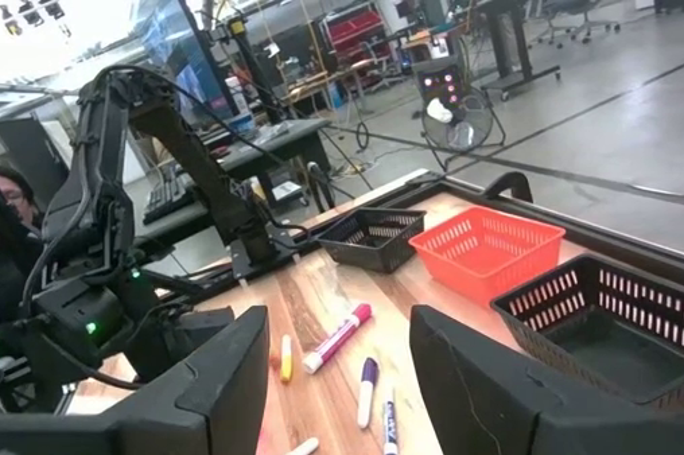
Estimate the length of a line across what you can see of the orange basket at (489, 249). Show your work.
Physical size ≈ 13.5 cm
Edges: (435, 279), (537, 222)
Size in pixels = √((537 - 435)² + (279 - 222)²) = 117 px
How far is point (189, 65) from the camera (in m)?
1.15
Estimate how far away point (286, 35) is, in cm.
440.3
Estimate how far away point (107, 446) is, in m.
0.04
